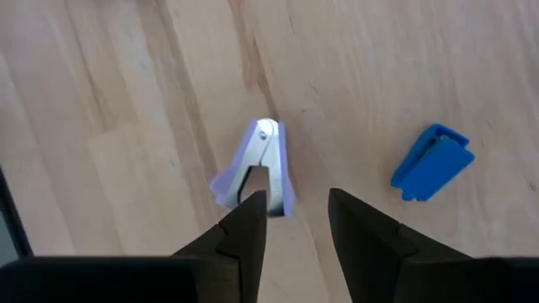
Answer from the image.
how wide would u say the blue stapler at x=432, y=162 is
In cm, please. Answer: Approximately 2.5cm.
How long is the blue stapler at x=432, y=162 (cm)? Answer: Approximately 3.8cm.
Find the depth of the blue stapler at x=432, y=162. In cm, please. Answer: Approximately 12.2cm.
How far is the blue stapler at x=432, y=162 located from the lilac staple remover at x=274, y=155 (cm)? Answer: Approximately 7.6cm.
